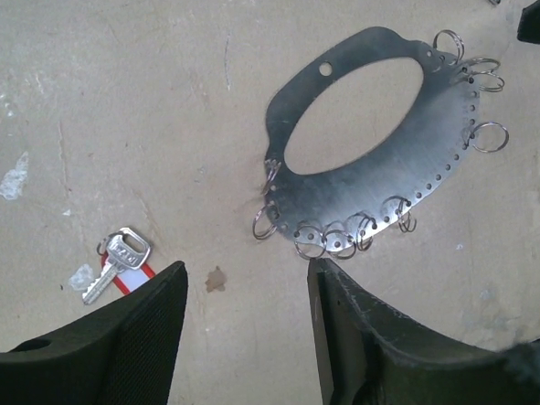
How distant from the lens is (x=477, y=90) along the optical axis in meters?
0.27

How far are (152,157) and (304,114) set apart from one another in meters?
0.10

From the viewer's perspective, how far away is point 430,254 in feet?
0.91

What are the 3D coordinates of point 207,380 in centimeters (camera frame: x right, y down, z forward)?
(-4.1, 11.7, 25.9)

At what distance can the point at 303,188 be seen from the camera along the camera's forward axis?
0.26 meters

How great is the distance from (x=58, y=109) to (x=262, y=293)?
0.17 metres

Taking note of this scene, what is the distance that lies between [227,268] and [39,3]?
0.627 feet

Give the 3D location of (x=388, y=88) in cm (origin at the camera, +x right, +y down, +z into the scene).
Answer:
(8.0, -7.7, 26.2)

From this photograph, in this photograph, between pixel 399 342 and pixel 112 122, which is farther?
pixel 112 122

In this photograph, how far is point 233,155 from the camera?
0.25 metres

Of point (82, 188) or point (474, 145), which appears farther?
point (474, 145)

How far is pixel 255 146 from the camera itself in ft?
0.82

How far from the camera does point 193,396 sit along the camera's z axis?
25.8 centimetres

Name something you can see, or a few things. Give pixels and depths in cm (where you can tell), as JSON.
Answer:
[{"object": "keys", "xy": [118, 263], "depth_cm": 23.9}, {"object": "keyring", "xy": [405, 217]}]

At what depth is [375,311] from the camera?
0.316 ft

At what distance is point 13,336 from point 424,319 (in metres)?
0.27

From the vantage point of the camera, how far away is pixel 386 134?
0.26 meters

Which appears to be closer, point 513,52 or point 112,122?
point 112,122
